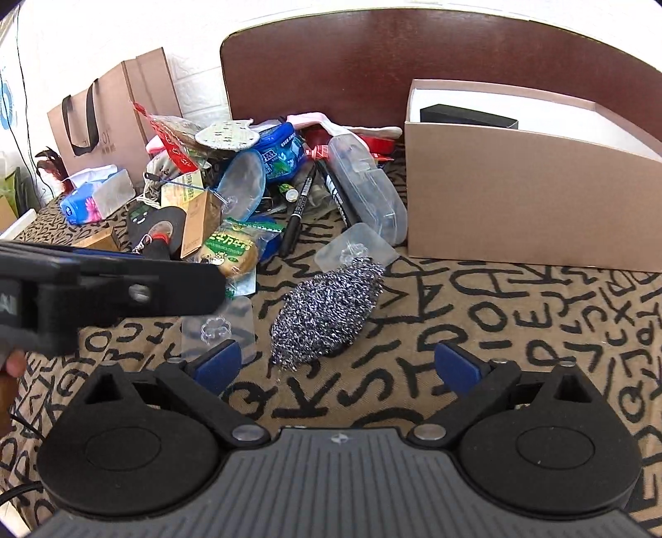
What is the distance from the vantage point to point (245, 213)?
29.2 centimetres

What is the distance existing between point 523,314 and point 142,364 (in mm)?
289

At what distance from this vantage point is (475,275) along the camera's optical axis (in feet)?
0.78

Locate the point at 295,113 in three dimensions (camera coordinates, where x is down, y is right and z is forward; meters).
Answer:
(-0.267, -0.077, 0.472)

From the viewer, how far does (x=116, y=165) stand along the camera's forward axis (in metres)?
0.43

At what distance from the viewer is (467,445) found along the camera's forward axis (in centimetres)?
4.7

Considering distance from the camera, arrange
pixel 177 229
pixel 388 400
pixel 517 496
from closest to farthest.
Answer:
pixel 517 496 < pixel 388 400 < pixel 177 229

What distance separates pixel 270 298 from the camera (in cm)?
23.8

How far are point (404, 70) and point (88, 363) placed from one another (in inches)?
21.00

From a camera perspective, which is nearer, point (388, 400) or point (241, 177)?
point (388, 400)

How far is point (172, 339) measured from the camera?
21.2 cm

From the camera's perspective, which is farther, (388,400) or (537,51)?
(537,51)

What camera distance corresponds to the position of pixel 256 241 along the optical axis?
0.25 meters

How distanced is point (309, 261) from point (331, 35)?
36.8 cm

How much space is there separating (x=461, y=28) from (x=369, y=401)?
1.583 feet

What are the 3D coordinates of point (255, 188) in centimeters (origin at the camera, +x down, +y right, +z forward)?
(-8.2, -8.5, 29.4)

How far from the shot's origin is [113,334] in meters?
0.22
